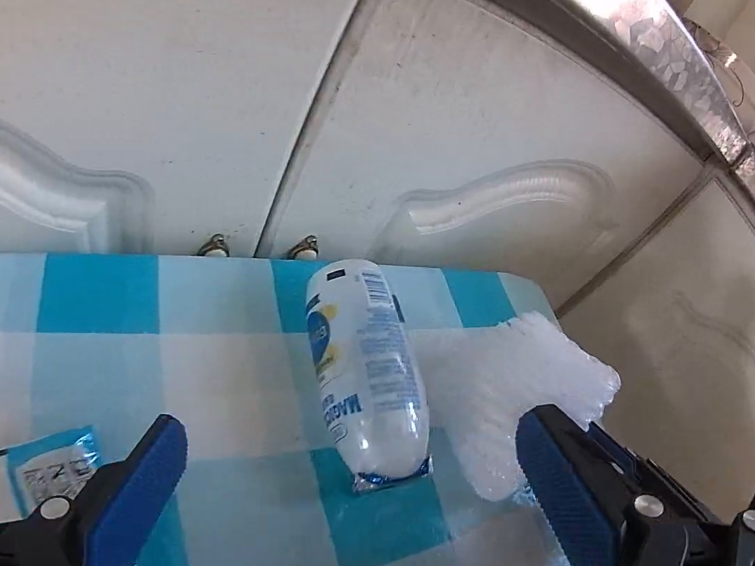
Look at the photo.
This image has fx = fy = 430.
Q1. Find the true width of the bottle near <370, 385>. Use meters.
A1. Just about 0.036 meters.

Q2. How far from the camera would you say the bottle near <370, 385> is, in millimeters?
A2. 147 millimeters, roughly.

